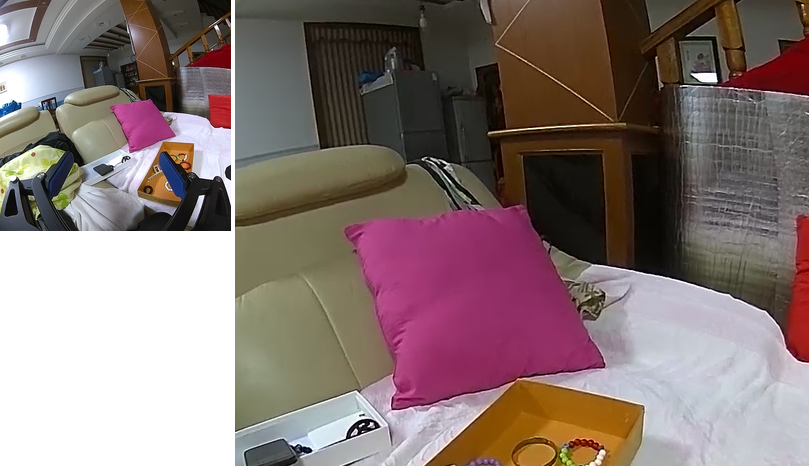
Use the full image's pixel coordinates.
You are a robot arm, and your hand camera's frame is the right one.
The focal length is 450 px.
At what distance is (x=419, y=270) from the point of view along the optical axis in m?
0.745

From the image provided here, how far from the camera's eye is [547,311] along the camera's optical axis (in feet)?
2.610

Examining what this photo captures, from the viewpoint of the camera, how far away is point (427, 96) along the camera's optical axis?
4.625m

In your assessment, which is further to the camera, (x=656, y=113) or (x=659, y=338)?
(x=656, y=113)

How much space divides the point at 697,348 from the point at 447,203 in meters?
0.702

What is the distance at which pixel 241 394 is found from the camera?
0.596 meters

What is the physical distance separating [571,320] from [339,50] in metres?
4.634

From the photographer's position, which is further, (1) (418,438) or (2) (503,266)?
(2) (503,266)

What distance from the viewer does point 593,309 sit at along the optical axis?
0.909 m

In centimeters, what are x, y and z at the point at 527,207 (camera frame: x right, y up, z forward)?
(1.9, 7.9, 137.2)

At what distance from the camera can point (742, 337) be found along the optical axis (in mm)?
791

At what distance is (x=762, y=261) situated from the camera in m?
1.155

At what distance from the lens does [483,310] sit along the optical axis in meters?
0.731

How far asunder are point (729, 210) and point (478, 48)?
5.056 meters

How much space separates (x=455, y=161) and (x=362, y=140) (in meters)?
1.051

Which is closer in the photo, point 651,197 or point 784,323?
point 784,323

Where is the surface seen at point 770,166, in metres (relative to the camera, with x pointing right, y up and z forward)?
(0.677, 0.227, 1.091)
